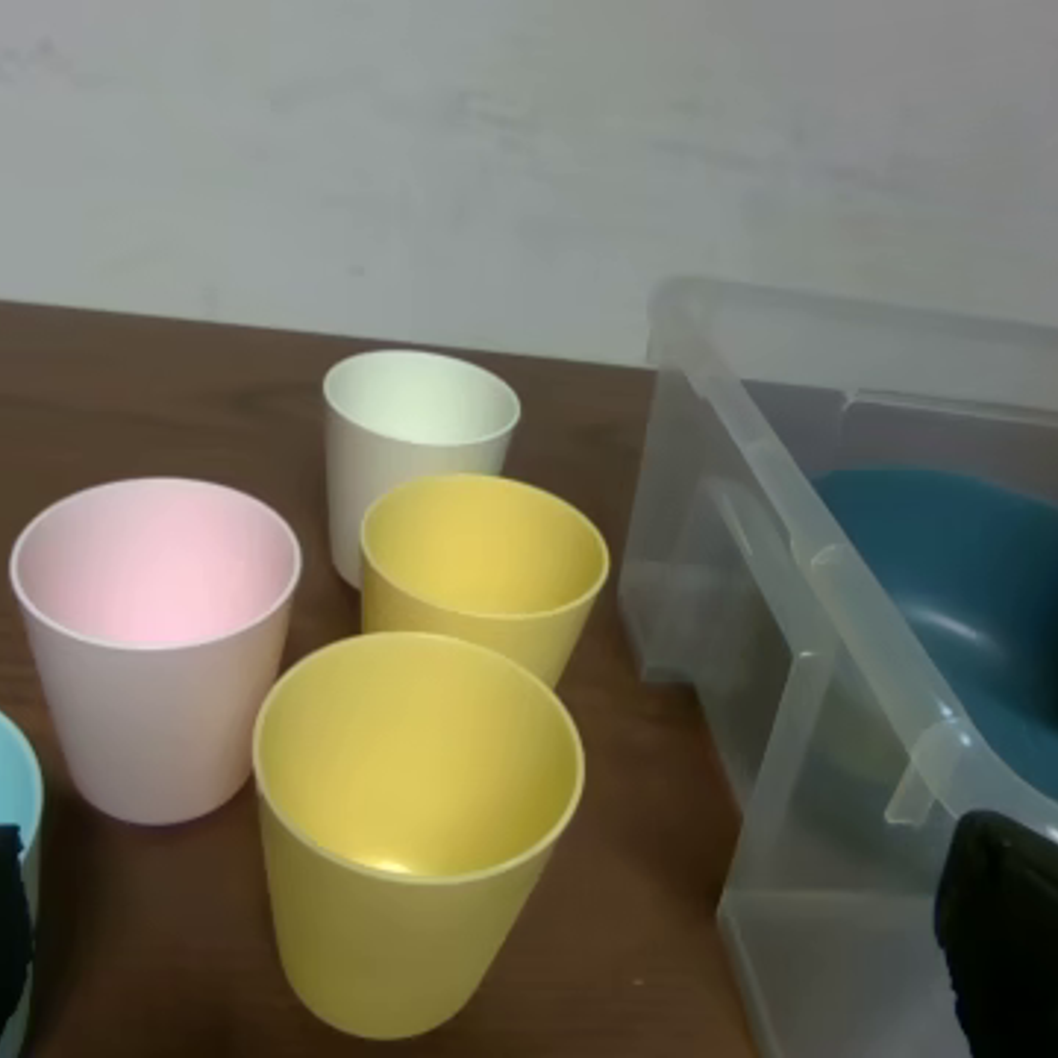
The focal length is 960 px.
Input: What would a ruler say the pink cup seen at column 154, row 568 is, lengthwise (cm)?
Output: It measures roughly 9.8 centimetres.
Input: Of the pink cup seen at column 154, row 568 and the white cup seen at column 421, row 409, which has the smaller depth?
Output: Going with the pink cup.
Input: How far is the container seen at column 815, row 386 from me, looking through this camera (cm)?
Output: Estimated at 38.9 centimetres.
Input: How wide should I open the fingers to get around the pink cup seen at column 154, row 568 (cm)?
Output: 6.8 centimetres wide.
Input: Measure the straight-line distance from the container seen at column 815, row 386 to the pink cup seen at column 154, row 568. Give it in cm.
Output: About 26.7 centimetres.
